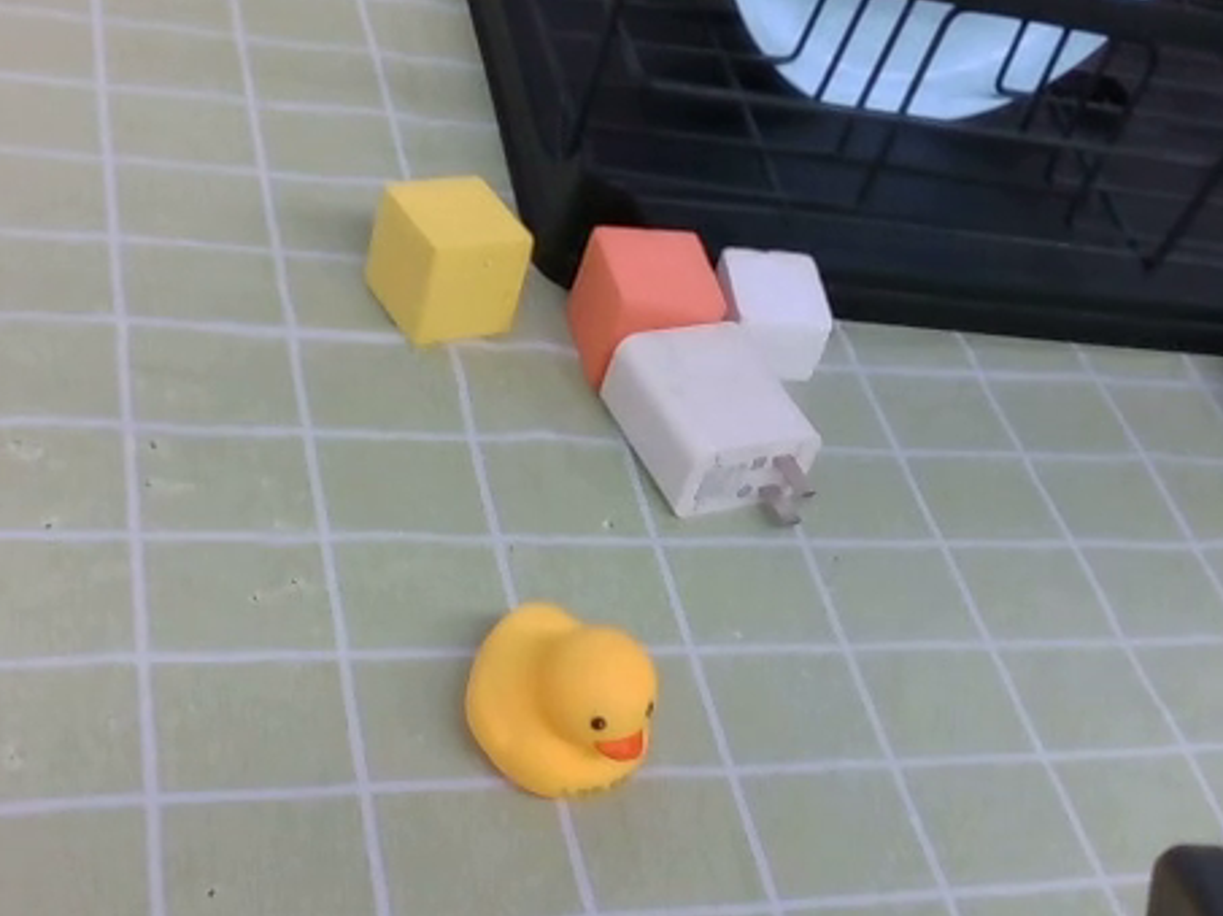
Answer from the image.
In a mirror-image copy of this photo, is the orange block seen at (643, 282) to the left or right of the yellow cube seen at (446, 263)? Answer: left
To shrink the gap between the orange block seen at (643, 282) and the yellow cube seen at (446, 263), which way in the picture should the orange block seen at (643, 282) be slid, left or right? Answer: left
